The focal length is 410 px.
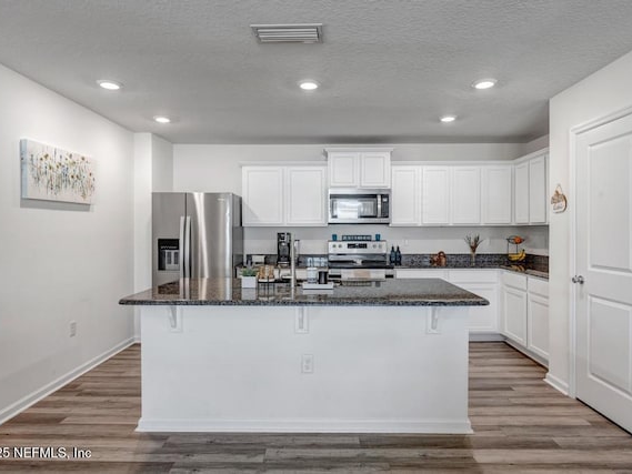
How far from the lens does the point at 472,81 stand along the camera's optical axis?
3162 millimetres

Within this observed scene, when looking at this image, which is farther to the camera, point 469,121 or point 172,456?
point 469,121

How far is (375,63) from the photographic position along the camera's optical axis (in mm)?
2828

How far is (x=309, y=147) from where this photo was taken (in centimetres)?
544

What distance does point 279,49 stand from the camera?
8.60ft

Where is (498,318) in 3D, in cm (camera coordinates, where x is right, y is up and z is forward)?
(214, -95, 479)

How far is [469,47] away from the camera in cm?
258

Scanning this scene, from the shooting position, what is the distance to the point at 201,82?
322 cm

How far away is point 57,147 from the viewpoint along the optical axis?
3521mm

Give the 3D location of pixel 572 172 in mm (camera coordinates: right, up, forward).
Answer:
(2023, 507, 3202)

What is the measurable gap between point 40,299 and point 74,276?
1.53 ft

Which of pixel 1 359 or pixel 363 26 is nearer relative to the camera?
pixel 363 26

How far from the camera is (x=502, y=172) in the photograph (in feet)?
16.4

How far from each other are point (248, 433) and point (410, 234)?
139 inches

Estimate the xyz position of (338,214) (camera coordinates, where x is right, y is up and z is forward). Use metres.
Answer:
(0.27, 0.27, 5.02)

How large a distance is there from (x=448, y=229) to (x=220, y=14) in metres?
4.09

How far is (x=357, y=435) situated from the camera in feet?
8.52

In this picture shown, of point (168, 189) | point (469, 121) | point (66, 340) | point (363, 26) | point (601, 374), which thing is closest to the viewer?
point (363, 26)

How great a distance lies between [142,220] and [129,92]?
1783mm

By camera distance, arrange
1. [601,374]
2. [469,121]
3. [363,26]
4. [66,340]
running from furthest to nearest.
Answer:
[469,121] → [66,340] → [601,374] → [363,26]

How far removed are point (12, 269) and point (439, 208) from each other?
4322 millimetres

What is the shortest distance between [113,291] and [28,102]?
79.6 inches

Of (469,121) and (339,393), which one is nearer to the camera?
(339,393)
